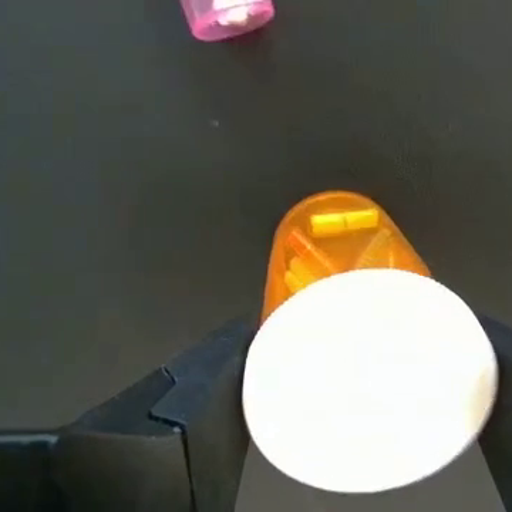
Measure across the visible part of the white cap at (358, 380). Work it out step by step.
Real size: about 4.3 cm
Opposite edges: (243, 380), (497, 380)
Size in pixels = 497 - 243 = 254 px
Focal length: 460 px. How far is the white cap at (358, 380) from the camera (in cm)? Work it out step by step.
Depth = focal length * real size / size in pixels = 460 * 4.3 / 254 = 7.8 cm
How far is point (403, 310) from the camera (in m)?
0.079
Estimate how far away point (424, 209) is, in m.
0.141
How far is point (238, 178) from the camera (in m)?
0.144
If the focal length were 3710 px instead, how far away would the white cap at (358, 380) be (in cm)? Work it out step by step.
Depth = focal length * real size / size in pixels = 3710 * 4.3 / 254 = 62.8 cm
